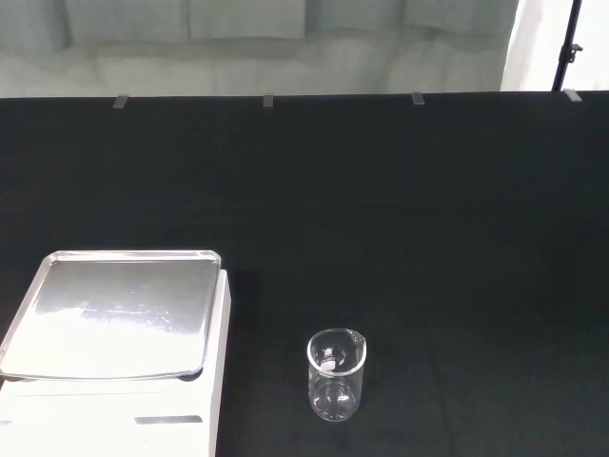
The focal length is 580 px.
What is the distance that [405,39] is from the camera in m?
1.040

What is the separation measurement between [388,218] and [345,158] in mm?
153

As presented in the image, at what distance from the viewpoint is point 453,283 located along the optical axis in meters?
0.693

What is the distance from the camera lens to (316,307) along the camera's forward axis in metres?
0.664

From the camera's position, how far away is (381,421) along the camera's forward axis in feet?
1.818

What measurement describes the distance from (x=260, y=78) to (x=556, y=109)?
52.3 centimetres

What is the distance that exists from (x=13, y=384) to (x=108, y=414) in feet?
0.305

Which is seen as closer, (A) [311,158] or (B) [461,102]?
(A) [311,158]

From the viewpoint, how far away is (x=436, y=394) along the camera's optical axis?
0.577 metres

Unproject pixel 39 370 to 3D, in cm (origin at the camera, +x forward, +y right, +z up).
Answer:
(51.5, -23.5, -12.4)

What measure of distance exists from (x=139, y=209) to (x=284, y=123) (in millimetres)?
303

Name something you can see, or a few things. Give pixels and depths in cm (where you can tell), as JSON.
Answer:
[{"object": "scale", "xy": [118, 342], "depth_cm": 53.6}, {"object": "beaker", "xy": [335, 375]}]

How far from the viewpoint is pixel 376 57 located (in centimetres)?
105.5

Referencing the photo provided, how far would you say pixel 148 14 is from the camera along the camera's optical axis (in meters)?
1.006

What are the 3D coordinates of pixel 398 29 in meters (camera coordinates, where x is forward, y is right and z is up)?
(1.030, 0.160, 0.352)

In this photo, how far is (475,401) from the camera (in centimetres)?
57.2

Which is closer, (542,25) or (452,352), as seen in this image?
(452,352)

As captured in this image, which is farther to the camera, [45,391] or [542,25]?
[542,25]
